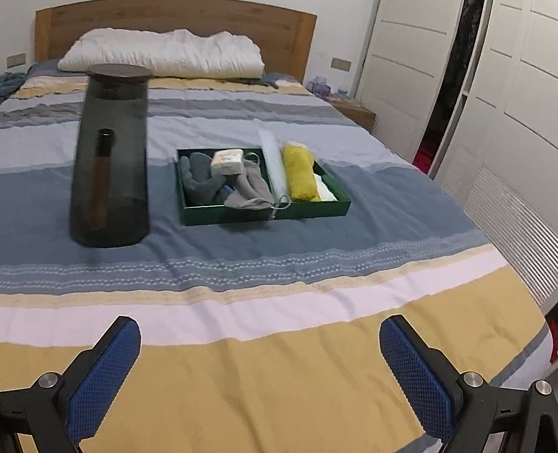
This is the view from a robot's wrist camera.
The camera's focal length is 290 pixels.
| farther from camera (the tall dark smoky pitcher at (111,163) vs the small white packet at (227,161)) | the small white packet |
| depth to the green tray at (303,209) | 55.5 cm |
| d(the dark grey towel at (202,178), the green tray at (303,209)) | 19.8 cm |
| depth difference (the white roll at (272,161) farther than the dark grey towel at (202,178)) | 11.3 cm |
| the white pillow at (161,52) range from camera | 121.8 cm |
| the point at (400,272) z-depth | 50.4 cm |
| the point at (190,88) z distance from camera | 121.1 cm |
